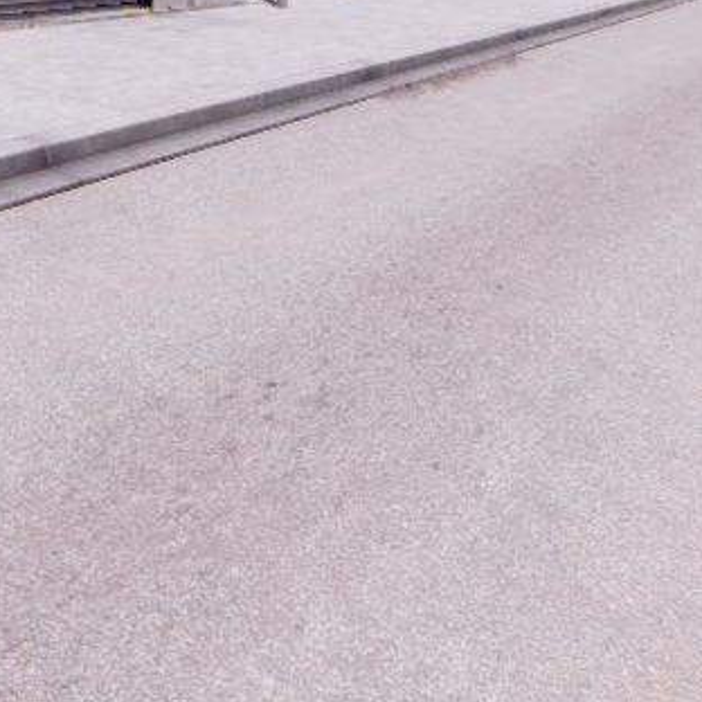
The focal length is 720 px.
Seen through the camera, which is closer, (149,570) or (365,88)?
(149,570)

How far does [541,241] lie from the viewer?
5.50m

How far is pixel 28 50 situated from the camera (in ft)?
33.3

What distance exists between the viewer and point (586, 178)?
6.84m

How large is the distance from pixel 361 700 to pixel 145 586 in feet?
3.03

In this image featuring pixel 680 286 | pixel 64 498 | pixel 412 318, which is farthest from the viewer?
pixel 680 286

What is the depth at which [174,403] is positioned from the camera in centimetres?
366

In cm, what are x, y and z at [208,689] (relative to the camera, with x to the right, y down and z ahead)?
(-45, 109, 231)

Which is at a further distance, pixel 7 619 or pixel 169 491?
pixel 169 491

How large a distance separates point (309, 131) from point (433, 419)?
533cm

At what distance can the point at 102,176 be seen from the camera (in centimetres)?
651

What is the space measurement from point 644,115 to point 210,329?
720cm

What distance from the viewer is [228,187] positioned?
643 cm

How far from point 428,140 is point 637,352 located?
14.6 ft

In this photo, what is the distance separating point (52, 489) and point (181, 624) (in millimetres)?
969

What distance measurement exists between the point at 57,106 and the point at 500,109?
5.13 m

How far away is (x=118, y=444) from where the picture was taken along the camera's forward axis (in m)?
3.39

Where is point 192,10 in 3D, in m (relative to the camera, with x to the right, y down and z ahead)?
(-3.10, -6.79, 15.07)

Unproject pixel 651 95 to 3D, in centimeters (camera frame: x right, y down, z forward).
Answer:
(430, -361, 1012)

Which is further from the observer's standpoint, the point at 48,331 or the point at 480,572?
the point at 48,331

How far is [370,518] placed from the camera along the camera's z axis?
2.96m

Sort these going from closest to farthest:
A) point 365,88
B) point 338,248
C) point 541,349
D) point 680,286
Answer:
point 541,349
point 680,286
point 338,248
point 365,88

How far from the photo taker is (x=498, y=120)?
28.5 feet
